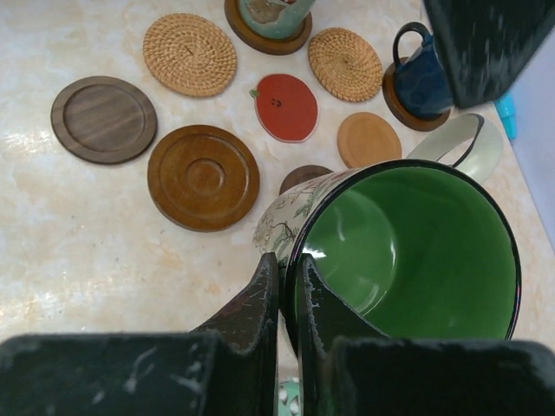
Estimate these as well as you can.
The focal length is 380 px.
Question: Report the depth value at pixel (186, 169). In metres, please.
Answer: approximately 0.376 metres

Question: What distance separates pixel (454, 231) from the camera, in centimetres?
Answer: approximately 16.8 centimetres

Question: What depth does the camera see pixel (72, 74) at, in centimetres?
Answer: approximately 37.0 centimetres

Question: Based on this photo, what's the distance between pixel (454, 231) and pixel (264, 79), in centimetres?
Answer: approximately 32.8 centimetres

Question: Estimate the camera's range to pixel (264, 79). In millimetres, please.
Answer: approximately 437 millimetres

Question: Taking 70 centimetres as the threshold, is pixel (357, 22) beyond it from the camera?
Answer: no

